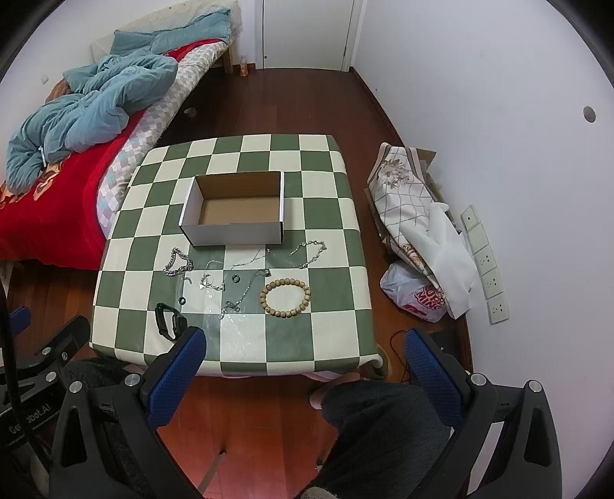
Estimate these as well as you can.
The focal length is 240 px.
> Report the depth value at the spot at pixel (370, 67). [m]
1.420 m, roughly.
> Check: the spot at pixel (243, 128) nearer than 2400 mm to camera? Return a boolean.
True
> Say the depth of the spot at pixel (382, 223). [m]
About 0.834 m from the camera.
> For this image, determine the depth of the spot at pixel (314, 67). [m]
The camera is 1.807 m from the spot at pixel (314, 67).
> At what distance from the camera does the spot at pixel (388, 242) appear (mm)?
The spot at pixel (388, 242) sits about 818 mm away.
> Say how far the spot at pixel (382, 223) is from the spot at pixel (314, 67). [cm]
207.9 cm or so.
